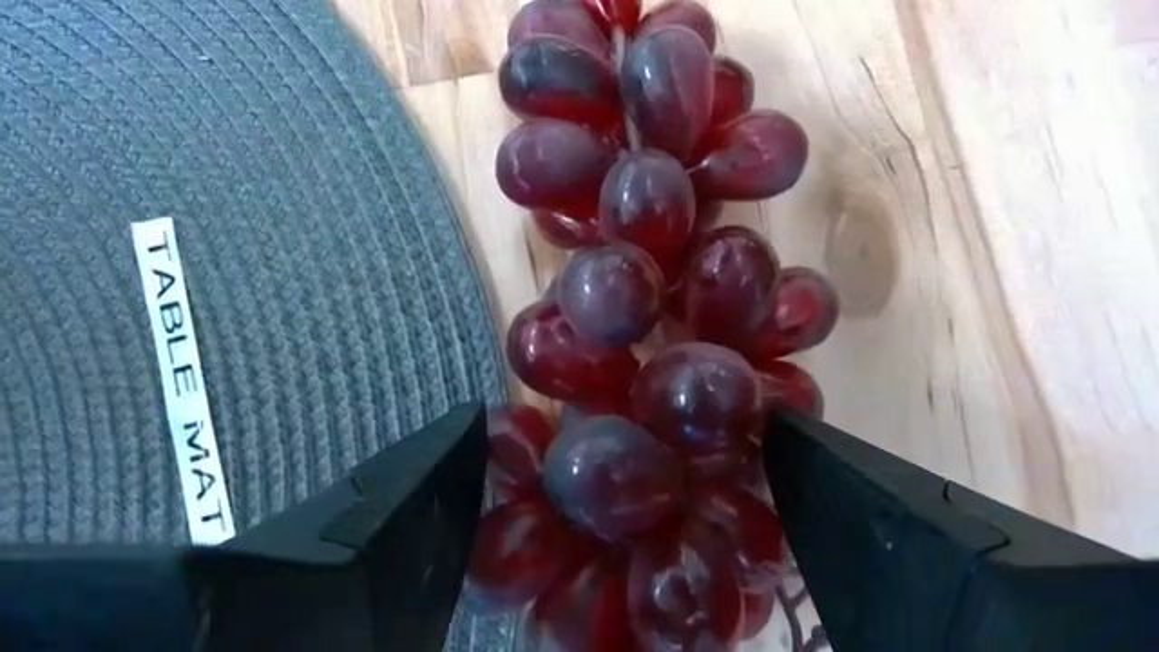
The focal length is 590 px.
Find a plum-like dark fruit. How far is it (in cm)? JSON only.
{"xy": [613, 480], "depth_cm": 8.6}
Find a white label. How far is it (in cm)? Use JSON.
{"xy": [154, 236], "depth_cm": 12.9}
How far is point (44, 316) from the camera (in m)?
0.13
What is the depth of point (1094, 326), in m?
0.13
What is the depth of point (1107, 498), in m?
0.12
